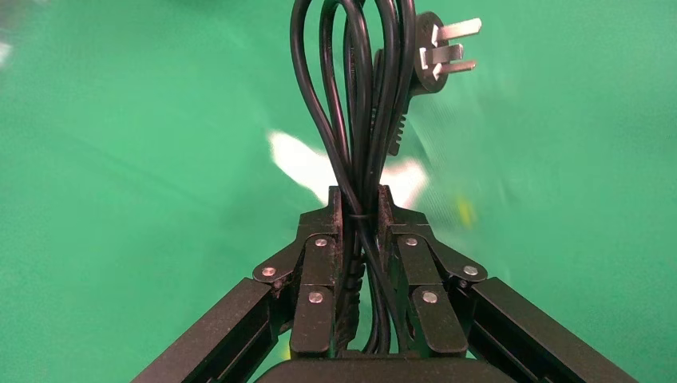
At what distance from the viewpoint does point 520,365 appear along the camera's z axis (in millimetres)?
89

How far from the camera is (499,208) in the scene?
233 mm

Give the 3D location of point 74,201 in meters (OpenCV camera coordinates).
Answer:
(-0.225, 0.005, 0.293)

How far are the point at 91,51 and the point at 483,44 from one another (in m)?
0.34

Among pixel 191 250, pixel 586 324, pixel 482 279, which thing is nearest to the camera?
pixel 482 279

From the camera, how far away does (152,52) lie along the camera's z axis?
0.995ft

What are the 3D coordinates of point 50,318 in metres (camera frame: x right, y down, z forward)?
(-0.232, 0.099, 0.276)

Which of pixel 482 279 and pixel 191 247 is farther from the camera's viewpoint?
pixel 191 247

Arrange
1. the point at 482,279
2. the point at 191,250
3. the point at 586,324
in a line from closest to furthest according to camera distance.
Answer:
the point at 482,279
the point at 586,324
the point at 191,250

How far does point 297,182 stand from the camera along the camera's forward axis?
0.26m

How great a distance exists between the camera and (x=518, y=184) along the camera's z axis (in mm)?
234

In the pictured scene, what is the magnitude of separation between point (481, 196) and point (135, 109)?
11.37 inches

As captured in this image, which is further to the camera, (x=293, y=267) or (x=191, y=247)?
(x=191, y=247)

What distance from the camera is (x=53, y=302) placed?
27.8 cm

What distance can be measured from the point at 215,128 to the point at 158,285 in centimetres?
12.9

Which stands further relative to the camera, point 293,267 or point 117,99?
point 117,99

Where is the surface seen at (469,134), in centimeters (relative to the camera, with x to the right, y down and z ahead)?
(9.2, -4.3, 24.4)

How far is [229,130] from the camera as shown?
0.28 meters

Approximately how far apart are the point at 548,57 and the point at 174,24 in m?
0.30

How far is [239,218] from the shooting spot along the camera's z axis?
10.30 inches

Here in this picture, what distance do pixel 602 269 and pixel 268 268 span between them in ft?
0.71

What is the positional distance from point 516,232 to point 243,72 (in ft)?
0.79

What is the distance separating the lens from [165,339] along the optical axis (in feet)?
0.85
